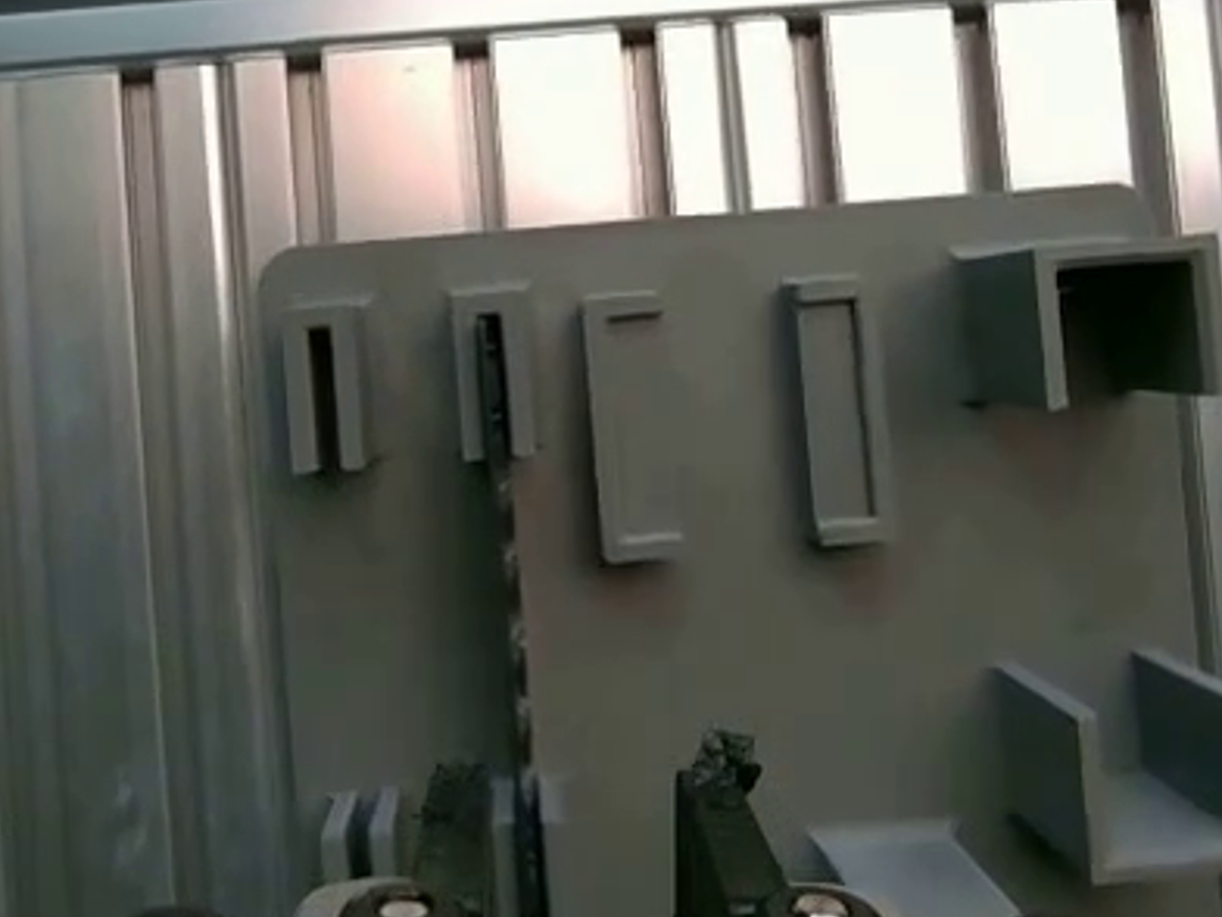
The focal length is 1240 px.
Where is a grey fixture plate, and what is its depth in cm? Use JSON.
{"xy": [830, 609], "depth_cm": 28.1}
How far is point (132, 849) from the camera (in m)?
0.284
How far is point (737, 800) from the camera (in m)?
0.145
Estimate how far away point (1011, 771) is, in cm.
27.6
